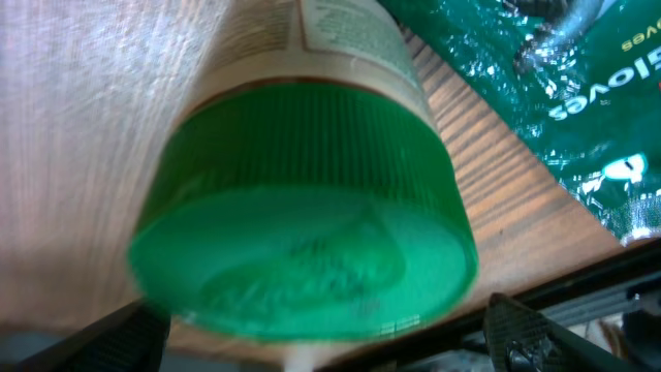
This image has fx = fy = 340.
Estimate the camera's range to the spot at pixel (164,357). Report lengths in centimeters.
Roughly 36.7 cm
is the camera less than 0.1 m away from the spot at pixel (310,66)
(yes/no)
Yes
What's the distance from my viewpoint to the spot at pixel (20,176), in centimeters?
Roughly 16.1 cm
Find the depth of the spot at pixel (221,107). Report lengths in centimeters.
Roughly 5.9 cm
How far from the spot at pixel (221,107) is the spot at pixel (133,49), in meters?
Roughly 0.081 m
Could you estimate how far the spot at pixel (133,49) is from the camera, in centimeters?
Roughly 11.4 cm
